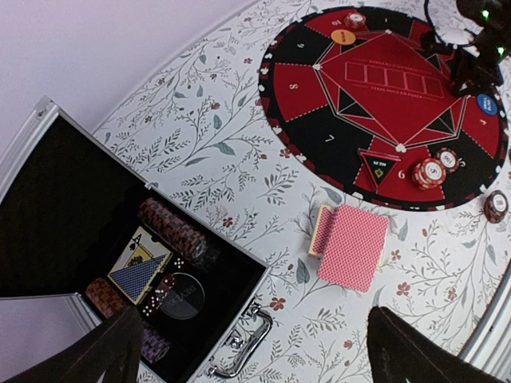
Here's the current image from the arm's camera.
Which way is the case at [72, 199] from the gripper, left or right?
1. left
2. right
1.
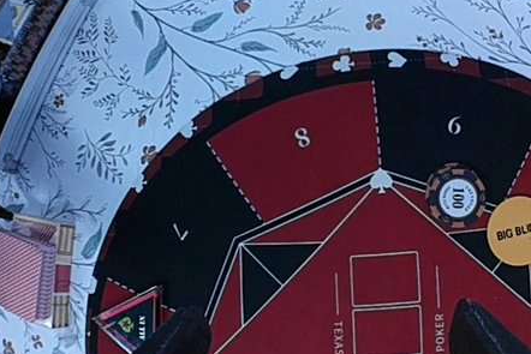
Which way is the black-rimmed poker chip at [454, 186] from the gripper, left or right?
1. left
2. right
2.
